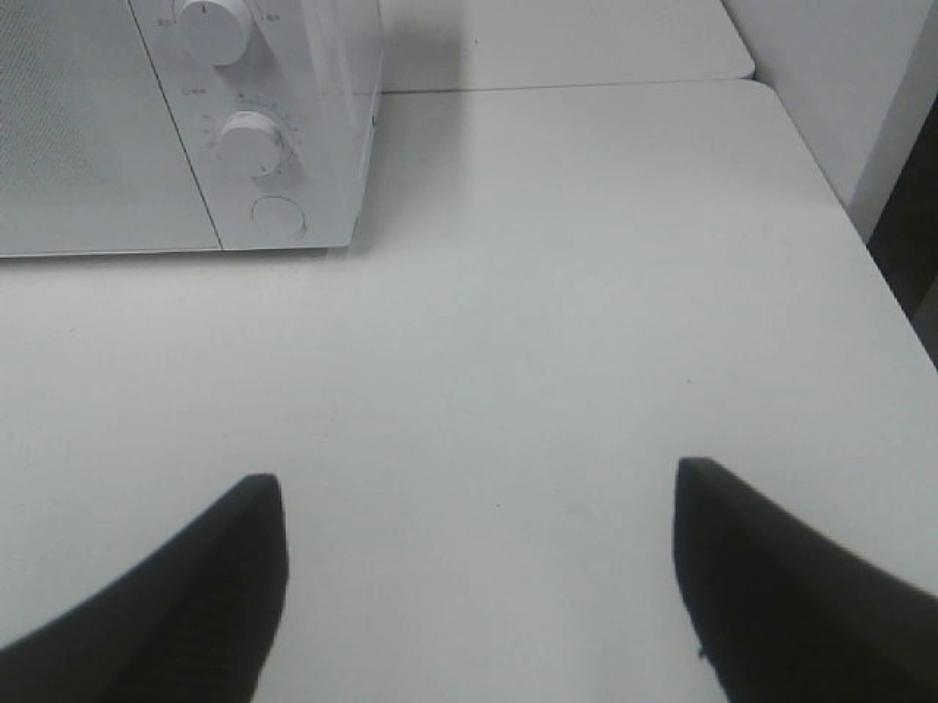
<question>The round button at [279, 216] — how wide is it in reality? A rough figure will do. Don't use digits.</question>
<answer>three centimetres</answer>
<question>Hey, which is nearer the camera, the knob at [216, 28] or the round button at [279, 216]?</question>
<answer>the knob</answer>
